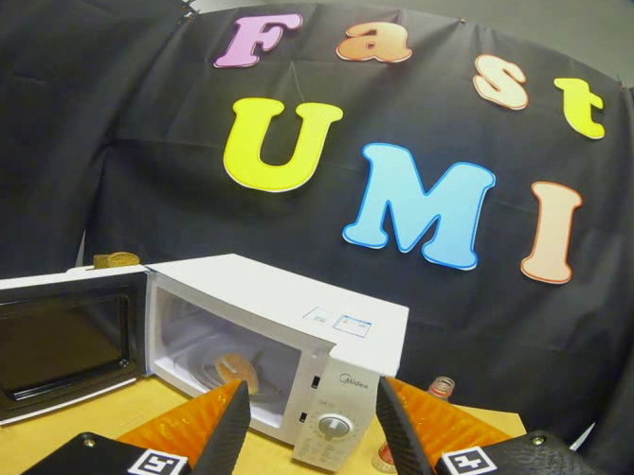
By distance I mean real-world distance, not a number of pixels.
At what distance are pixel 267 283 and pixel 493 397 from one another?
2.362ft

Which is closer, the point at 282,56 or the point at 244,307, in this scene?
the point at 244,307

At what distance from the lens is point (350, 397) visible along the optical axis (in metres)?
0.30

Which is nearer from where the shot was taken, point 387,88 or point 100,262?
point 100,262

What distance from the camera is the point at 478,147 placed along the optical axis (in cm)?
71.0

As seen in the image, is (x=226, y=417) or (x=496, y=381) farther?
(x=496, y=381)

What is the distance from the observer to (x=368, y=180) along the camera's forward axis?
778mm

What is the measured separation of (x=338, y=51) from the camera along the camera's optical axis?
0.84 meters

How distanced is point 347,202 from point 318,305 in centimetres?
40.0

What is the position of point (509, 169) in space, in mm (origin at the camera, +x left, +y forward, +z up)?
(-513, 682, 215)

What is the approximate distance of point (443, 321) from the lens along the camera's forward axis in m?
0.70

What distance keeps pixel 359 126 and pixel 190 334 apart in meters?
0.74

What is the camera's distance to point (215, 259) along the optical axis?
617 millimetres

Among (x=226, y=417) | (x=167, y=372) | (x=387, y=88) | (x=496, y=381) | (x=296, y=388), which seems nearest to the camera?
(x=226, y=417)

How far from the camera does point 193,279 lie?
1.473 ft

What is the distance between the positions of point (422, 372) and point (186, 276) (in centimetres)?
65.0

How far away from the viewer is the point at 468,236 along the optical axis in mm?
698

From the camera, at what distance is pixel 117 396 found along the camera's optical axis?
0.38 m

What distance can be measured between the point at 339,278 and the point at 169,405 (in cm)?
53.4

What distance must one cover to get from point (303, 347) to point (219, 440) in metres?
0.28

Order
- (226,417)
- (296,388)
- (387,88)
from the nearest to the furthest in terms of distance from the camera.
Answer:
1. (226,417)
2. (296,388)
3. (387,88)

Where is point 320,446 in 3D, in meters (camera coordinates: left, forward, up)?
(-0.007, 0.318, -0.315)

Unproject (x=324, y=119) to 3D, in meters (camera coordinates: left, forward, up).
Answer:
(-0.023, 0.821, 0.388)
